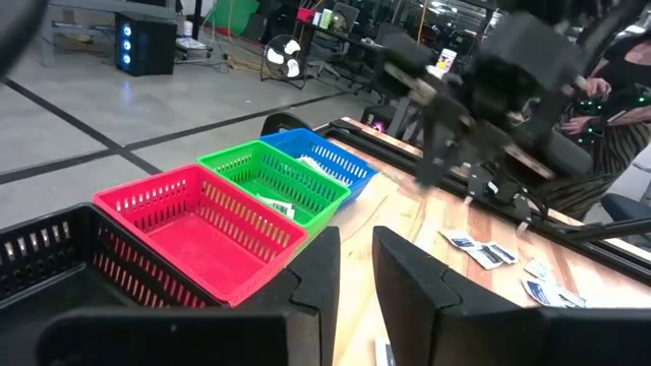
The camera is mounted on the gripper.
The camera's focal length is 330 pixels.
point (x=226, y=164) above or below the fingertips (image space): above
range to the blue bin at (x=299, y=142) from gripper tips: 45cm
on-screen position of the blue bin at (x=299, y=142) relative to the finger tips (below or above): above
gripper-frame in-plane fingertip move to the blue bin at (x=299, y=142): 6cm left / 6cm down
